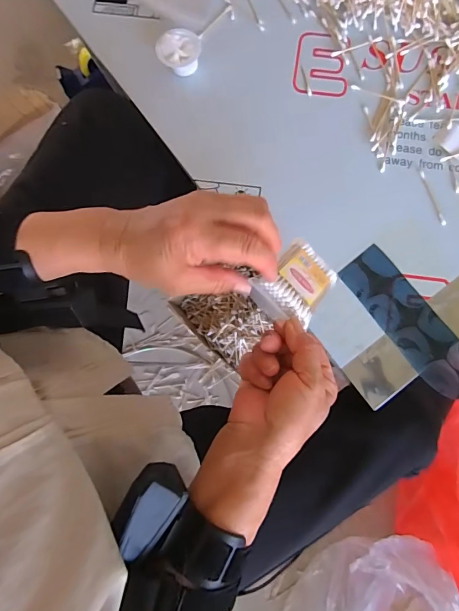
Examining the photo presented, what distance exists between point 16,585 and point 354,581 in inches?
25.53

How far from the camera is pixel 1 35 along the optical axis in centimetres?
117.8

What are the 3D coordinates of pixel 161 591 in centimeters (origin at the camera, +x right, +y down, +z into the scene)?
(-3.7, 17.7, 26.5)

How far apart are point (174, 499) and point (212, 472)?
3.2 centimetres

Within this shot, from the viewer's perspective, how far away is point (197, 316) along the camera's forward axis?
2.988 feet

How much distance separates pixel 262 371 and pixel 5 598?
0.19m

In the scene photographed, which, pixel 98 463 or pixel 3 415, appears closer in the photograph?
pixel 3 415

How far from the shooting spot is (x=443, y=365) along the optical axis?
408 millimetres

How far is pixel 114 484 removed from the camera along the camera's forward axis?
12.57 inches

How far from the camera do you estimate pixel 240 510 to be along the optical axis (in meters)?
0.27

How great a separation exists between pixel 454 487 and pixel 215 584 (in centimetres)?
50.1

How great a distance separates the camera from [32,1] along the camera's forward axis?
114.4cm

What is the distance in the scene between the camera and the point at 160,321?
0.94 metres

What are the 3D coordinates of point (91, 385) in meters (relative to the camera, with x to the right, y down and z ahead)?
(-0.104, 0.063, 0.345)

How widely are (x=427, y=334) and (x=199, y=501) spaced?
11.58 inches

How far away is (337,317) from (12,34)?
1278 mm

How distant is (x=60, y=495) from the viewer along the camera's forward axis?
9.57 inches

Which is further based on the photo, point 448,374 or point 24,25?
point 24,25

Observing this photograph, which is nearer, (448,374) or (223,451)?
(223,451)

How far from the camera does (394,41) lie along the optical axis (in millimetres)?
470

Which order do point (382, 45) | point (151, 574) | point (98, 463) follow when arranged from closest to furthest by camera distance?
1. point (151, 574)
2. point (98, 463)
3. point (382, 45)

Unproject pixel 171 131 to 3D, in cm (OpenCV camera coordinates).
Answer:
(-7.4, -25.2, 57.7)

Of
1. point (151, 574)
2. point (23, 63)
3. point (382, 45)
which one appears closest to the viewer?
point (151, 574)
